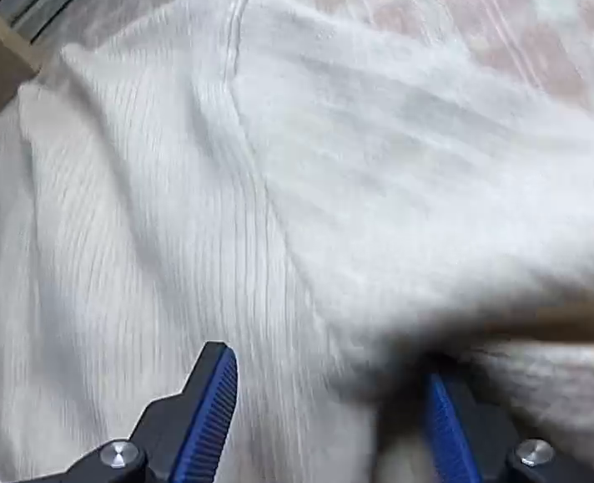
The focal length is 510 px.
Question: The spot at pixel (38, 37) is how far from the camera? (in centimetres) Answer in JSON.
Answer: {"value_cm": 39.8}

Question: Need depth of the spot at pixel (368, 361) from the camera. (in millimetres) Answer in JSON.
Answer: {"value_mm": 120}

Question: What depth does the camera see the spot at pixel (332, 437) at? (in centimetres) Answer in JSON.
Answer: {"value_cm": 12.6}

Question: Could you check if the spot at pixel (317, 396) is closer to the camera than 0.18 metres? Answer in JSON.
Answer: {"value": true}

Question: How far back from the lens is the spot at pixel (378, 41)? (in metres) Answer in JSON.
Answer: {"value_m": 0.166}

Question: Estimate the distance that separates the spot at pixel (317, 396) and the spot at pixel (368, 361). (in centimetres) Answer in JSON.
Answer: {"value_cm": 1.8}

